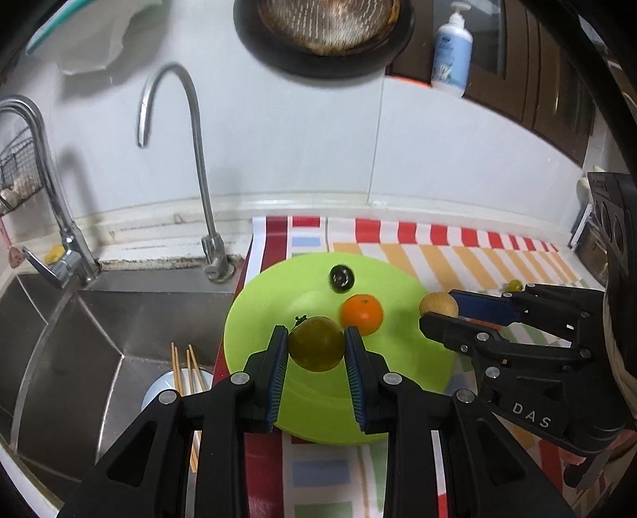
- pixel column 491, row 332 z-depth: 100 mm
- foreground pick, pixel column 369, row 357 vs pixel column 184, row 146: pixel column 369, row 357
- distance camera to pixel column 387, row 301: 263 mm
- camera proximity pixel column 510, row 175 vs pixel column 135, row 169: pixel column 135, row 169
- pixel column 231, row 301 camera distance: 290 mm
